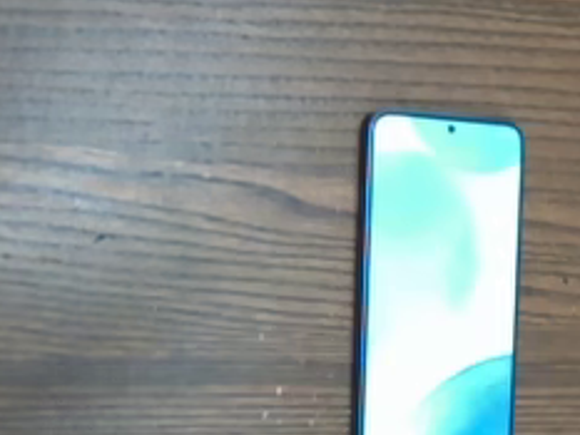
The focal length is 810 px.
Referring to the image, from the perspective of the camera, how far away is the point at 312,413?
322 mm

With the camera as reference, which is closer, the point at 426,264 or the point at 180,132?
the point at 180,132

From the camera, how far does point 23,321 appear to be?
28.2cm

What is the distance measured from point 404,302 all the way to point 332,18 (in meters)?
0.117

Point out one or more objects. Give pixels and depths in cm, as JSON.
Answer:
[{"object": "phone", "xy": [436, 302], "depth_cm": 33.4}]

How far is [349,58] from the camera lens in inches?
12.85

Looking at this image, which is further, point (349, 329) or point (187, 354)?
point (349, 329)

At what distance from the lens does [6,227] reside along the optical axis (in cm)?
27.9

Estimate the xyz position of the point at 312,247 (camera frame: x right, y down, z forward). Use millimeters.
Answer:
(10, 12, 321)

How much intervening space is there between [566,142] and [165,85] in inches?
7.32

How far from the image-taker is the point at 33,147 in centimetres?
28.3

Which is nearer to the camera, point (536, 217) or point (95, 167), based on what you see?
point (95, 167)

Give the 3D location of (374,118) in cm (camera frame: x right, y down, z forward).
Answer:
(3.4, -4.0, 32.4)

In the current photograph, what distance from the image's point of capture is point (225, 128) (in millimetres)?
308

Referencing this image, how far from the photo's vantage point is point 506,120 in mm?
343

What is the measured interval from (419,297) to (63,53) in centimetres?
16.4

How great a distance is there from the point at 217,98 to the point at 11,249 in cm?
9.1

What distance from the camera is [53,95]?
11.23 inches
